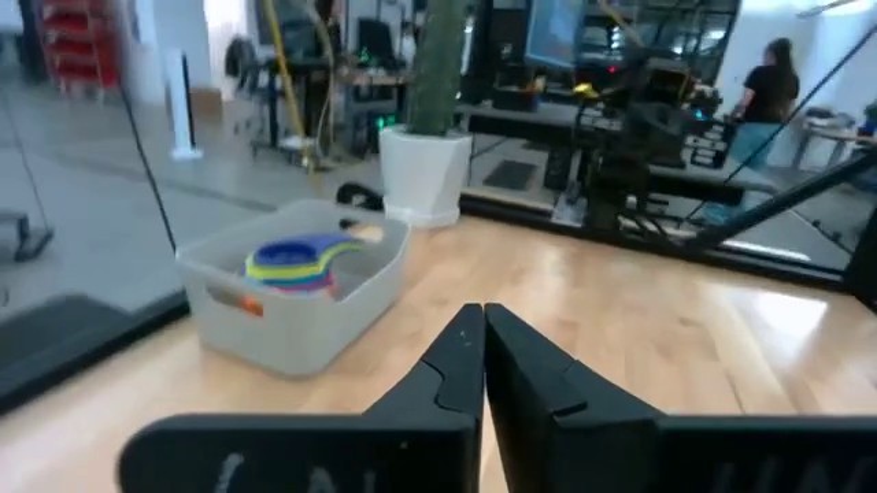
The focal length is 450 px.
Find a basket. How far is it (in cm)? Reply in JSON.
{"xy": [288, 330], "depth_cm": 32.7}
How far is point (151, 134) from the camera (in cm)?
461.7
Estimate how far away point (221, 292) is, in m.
0.33
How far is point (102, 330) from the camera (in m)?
0.35
